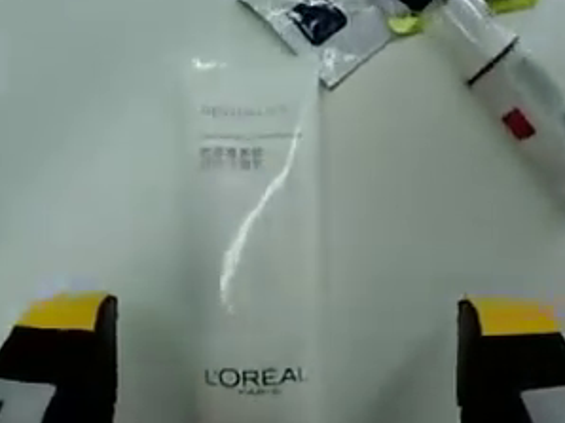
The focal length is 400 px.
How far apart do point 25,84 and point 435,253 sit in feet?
0.65

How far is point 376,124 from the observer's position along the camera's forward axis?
0.17 m

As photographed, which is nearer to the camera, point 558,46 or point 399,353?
point 399,353

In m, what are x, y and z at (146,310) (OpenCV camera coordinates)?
(-0.052, 0.040, 0.149)

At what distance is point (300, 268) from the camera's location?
15.7 centimetres

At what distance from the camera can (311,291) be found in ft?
0.51

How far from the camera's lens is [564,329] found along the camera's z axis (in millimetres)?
165

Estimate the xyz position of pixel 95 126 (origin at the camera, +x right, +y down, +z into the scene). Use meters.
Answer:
(-0.080, -0.033, 0.155)

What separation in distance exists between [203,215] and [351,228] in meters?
0.06

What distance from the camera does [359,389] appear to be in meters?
0.15

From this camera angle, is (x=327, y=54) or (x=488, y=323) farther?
(x=327, y=54)

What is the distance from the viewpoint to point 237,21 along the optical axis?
0.17 metres

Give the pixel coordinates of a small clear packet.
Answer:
(315, 23)

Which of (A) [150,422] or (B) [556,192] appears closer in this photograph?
(A) [150,422]

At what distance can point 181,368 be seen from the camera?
0.15m

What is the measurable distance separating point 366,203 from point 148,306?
0.10 meters

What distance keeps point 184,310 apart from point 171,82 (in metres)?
0.09

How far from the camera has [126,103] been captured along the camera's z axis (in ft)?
0.52
